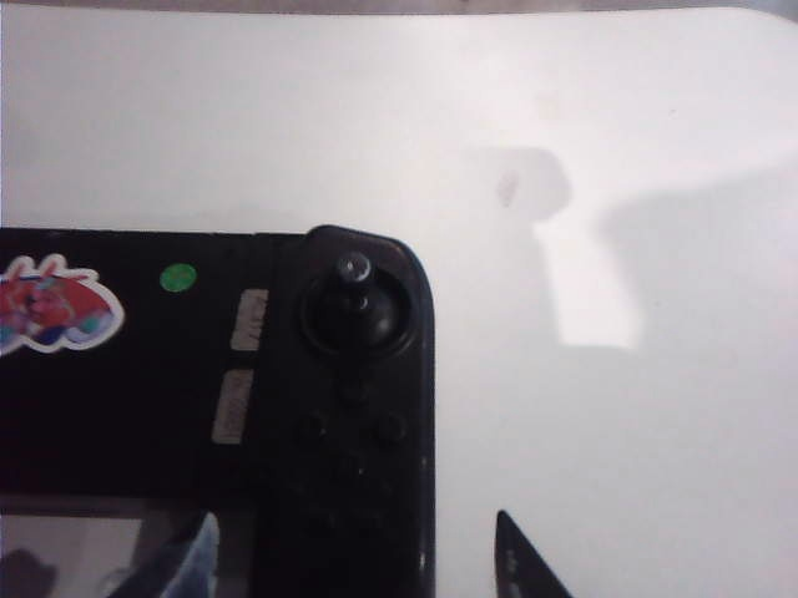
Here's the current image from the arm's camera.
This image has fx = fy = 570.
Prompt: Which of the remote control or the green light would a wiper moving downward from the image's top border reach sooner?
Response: the green light

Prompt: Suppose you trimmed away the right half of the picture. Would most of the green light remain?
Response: yes

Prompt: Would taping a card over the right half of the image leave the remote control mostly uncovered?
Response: yes

